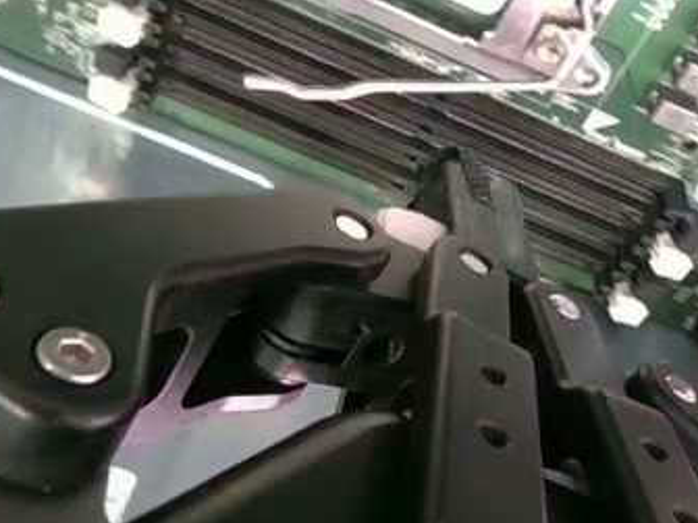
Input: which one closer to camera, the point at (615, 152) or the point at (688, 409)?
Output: the point at (688, 409)
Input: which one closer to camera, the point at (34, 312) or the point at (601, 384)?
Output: the point at (34, 312)
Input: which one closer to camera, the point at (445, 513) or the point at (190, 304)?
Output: the point at (445, 513)
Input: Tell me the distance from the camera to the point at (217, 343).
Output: 4.4 in
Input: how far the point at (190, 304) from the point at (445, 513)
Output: 1.6 in
